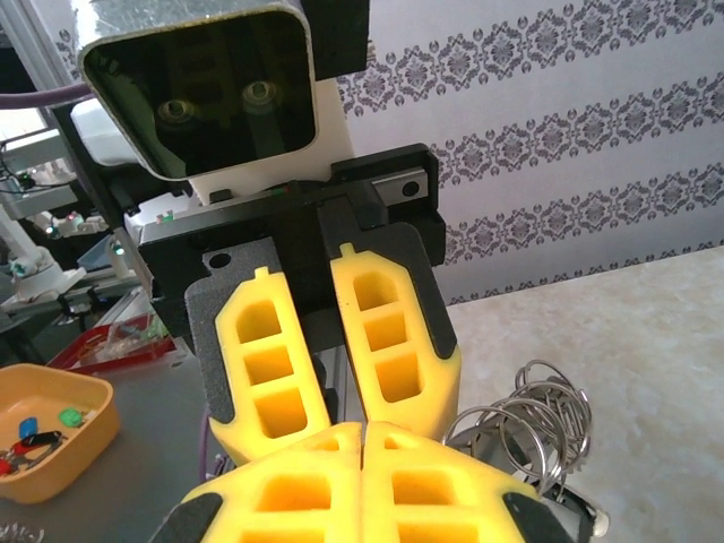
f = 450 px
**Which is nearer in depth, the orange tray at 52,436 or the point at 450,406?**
I'd say the point at 450,406.

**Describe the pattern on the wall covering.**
Rows of dark ornate medallions

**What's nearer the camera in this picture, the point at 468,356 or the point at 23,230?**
The point at 468,356 is closer to the camera.

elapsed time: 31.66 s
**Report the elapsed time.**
31.66 s

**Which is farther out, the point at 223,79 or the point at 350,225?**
The point at 350,225 is further.

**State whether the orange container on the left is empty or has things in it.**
It has several small colourful items in it.

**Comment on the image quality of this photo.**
The image is somewhat grainy and soft, but the main objects are easy to make out.

